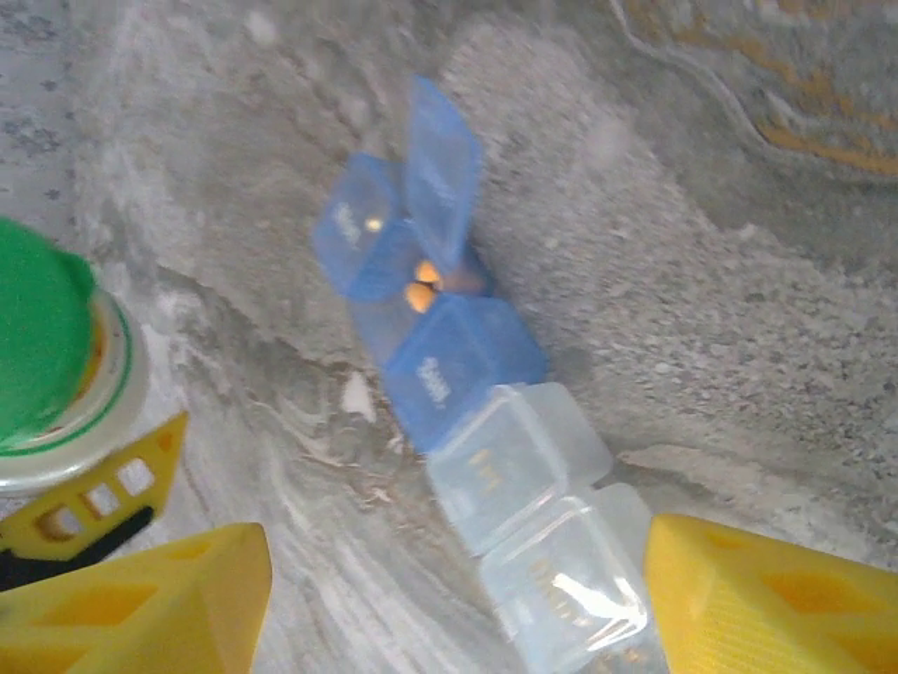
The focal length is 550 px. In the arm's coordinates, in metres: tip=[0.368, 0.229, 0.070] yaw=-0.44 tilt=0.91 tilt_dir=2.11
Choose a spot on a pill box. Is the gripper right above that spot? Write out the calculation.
Pill box: at (452, 377)
Spot straight below the gripper: (576, 502)
Error right in the image ≈ -0.032 m
Error up in the image ≈ 0.027 m
Image right, in the arm's axes = (cos(yaw), sin(yaw)) = (cos(-0.44), sin(-0.44)) = (0.905, -0.426)
Image up, in the arm's axes = (-sin(yaw), cos(yaw)) = (0.426, 0.905)
Move = error right × image right + error up × image up = -0.032 × (0.905, -0.426) + 0.027 × (0.426, 0.905) = (-0.017, 0.038) m
Goal = tip + move = (0.368, 0.229) + (-0.017, 0.038) = (0.351, 0.267) m
Distance to move = √((-0.017)² + 0.038²) = 0.042 m
Lined up (within 0.02 m)? 0.042 ≥ 0.02, so no
